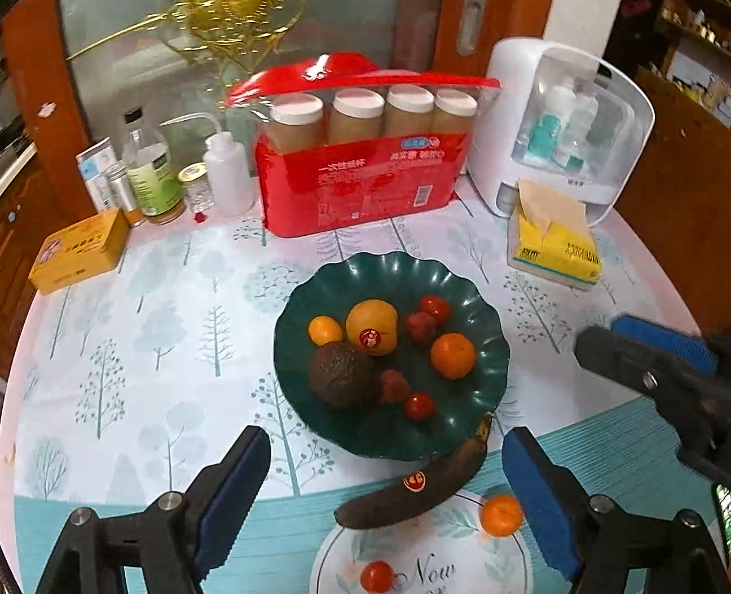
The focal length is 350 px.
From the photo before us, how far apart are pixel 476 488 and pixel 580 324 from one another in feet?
0.87

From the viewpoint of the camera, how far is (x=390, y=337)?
1.059 ft

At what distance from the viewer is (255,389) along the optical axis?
328 mm

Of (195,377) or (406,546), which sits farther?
(195,377)

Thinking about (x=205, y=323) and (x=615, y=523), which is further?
(x=205, y=323)

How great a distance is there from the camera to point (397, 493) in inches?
9.59

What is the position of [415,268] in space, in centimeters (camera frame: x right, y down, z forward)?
(6.0, -3.5, 41.1)

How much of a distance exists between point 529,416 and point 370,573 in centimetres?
22.3

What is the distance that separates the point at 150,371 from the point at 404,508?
0.995 feet

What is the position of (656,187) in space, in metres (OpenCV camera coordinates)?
(1.637, -0.702, 1.398)

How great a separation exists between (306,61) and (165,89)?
298 mm

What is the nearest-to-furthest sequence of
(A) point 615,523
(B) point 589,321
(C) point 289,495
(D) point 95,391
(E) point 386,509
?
(A) point 615,523, (E) point 386,509, (C) point 289,495, (D) point 95,391, (B) point 589,321

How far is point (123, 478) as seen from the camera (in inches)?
9.98

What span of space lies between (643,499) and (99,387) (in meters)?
0.65

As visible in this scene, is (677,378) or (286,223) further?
(286,223)

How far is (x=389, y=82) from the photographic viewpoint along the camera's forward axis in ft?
1.10

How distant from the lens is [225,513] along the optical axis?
73 millimetres

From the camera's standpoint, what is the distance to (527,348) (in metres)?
0.37

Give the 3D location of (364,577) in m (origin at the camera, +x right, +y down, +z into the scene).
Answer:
(-0.004, 0.219, 0.208)

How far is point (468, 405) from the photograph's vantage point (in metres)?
0.32

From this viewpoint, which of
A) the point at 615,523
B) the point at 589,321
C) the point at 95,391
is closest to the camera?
the point at 615,523

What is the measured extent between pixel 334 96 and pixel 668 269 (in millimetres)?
2052

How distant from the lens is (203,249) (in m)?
0.45
